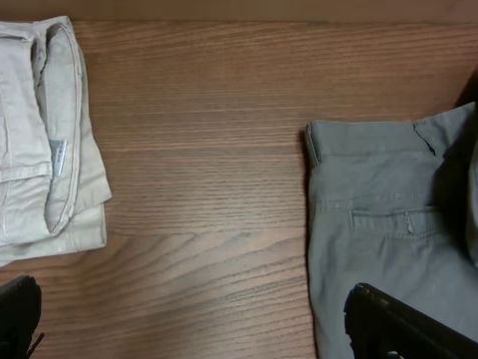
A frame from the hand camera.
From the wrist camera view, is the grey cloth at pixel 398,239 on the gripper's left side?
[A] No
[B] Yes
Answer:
[A]
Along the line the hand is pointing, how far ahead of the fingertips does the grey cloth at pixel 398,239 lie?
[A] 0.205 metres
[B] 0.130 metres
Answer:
[A]
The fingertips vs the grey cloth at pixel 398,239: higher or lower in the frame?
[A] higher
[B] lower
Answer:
[B]
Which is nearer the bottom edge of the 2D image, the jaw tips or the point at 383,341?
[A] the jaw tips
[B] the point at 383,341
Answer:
[B]
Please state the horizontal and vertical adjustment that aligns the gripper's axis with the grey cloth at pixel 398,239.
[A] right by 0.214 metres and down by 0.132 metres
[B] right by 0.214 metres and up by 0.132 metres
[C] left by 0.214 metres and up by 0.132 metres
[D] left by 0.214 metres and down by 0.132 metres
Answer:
[A]
